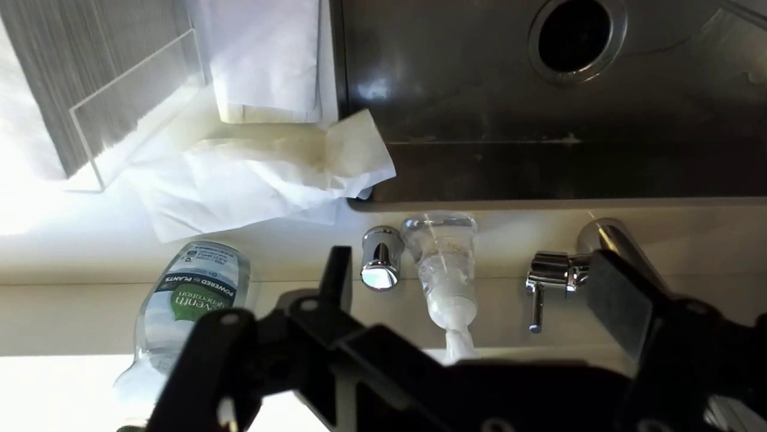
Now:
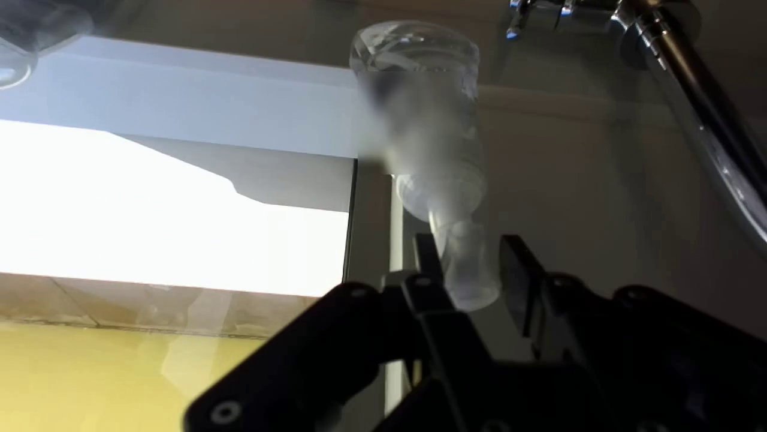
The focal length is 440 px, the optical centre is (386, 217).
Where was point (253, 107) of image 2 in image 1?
hidden
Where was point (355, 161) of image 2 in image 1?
hidden
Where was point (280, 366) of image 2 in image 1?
on the gripper
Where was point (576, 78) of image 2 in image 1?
[591, 327]
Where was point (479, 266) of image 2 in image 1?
moved
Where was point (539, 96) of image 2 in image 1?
[565, 349]
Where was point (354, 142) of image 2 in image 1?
hidden
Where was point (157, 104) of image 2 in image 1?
hidden
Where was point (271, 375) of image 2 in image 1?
on the gripper
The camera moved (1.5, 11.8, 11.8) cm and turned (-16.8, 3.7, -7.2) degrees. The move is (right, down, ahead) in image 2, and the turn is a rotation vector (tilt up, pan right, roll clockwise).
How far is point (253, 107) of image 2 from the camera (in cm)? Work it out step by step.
Match in image 1: hidden, so can't triangulate
Estimated depth: about 37.9 cm
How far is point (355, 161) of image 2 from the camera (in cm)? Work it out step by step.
Match in image 1: hidden, so can't triangulate
Estimated depth: about 43.8 cm
